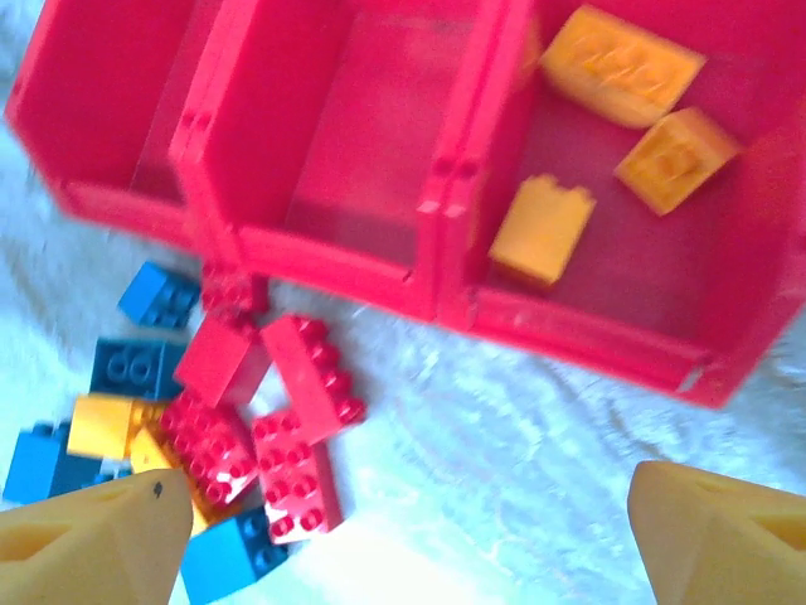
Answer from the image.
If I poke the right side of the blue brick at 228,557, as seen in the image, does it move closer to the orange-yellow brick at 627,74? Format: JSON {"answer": "no"}
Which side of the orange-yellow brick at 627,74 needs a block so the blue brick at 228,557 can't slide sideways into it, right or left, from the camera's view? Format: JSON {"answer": "left"}
